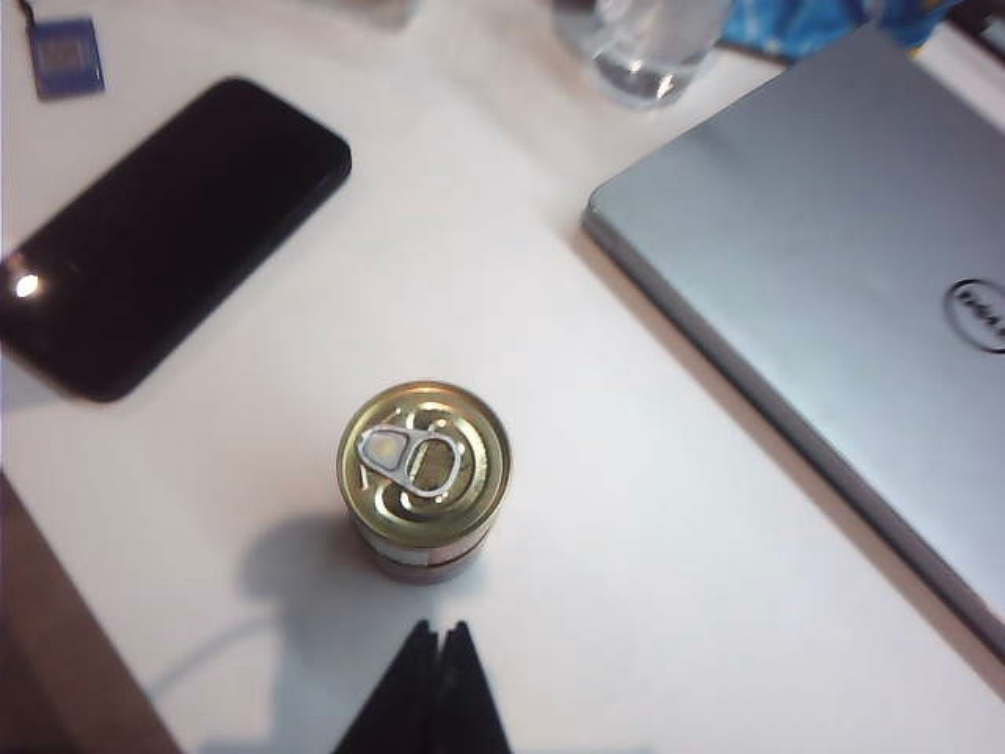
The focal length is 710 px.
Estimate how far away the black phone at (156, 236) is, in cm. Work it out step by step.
Actual size ≈ 16.1 cm
Opposite edges: (29, 362), (289, 106)
Apparent size = sqrt((289 - 29)^2 + (362 - 106)^2) = 365 px
Depth = focal length * actual size / apparent size = 710 * 16.1 / 365 = 31.3 cm
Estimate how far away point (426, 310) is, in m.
0.319
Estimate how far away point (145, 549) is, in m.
0.265
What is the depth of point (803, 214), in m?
0.336
